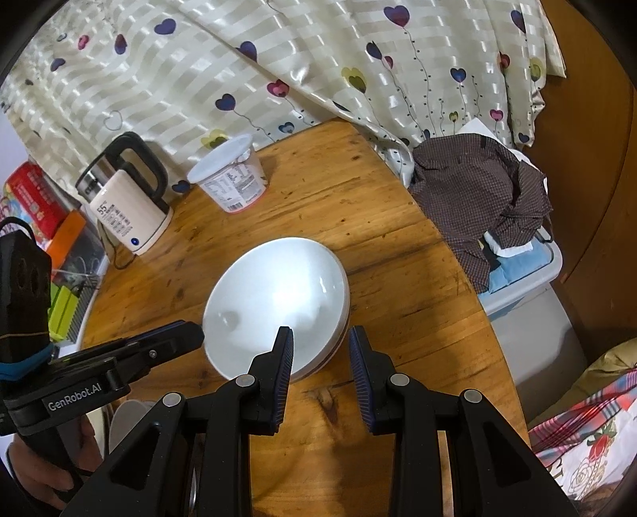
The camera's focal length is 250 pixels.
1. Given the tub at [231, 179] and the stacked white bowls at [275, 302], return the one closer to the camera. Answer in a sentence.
The stacked white bowls sit closer.
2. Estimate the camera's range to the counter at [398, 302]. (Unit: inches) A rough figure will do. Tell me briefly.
Depth: 7in.
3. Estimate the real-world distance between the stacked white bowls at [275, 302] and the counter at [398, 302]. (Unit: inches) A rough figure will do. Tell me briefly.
Straight line: 4in.
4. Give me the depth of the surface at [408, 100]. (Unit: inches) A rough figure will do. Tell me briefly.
Approximately 17in.
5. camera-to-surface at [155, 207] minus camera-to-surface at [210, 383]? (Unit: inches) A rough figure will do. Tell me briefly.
By about 9in.
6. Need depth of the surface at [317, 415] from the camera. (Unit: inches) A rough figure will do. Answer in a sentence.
The surface at [317, 415] sits about 6in away.
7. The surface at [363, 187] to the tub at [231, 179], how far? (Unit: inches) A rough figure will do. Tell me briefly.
Around 7in, point to point.
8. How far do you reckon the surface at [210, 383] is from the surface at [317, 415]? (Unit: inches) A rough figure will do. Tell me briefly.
5in or so.
